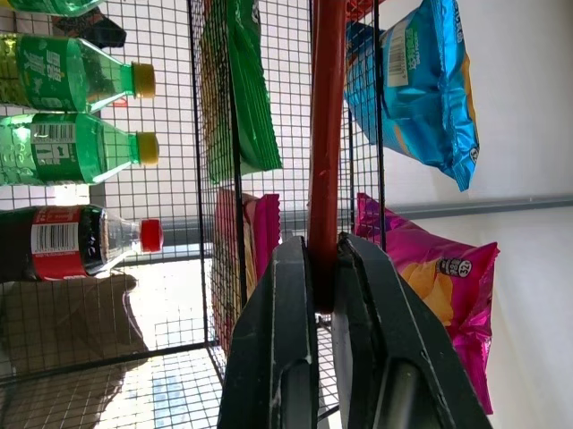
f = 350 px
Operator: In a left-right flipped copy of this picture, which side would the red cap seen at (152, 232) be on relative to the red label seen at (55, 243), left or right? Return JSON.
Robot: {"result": "left"}
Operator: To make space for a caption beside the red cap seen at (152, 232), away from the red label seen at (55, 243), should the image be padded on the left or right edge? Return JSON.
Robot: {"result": "right"}
